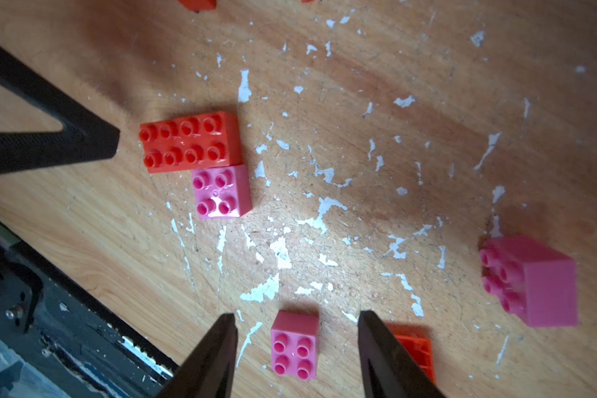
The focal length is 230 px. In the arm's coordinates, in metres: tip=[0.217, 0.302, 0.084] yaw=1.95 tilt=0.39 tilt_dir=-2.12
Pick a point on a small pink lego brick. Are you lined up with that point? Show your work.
Small pink lego brick: pixel (532, 273)
Where the gripper would land: (322, 253)
Gap right in the picture ~ 0.103 m
Gap up in the picture ~ 0.014 m (as if seen from straight overhead; perspective puts the point's pixel below the landing spot)
Picture right, in the arm's axes = (cos(yaw), sin(yaw)) = (cos(1.95), sin(1.95)) = (-0.370, 0.929)
Picture up, in the arm's axes = (-sin(yaw), cos(yaw)) = (-0.929, -0.370)
Move = gap right * picture right + gap up * picture up = 0.103 * (-0.370, 0.929) + 0.014 * (-0.929, -0.370) = (-0.051, 0.091) m
Target = tip + move = (0.217, 0.302) + (-0.051, 0.091) = (0.166, 0.393) m
Length of the move = sqrt((-0.051)**2 + 0.091**2) = 0.104 m
Lined up (within 0.02 m)? 0.104 >= 0.02, so no
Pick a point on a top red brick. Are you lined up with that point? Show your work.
Top red brick: pixel (189, 142)
Where the gripper would land: (322, 253)
Gap right in the picture ~ -0.087 m
Gap up in the picture ~ 0.071 m
Picture right, in the arm's axes = (cos(yaw), sin(yaw)) = (cos(1.95), sin(1.95)) = (-0.370, 0.929)
Picture up, in the arm's axes = (-sin(yaw), cos(yaw)) = (-0.929, -0.370)
Move = gap right * picture right + gap up * picture up = -0.087 * (-0.370, 0.929) + 0.071 * (-0.929, -0.370) = (-0.034, -0.107) m
Target = tip + move = (0.217, 0.302) + (-0.034, -0.107) = (0.183, 0.195) m
Length of the move = sqrt((-0.034)**2 + (-0.107)**2) = 0.112 m
Lined up (within 0.02 m)? 0.112 >= 0.02, so no
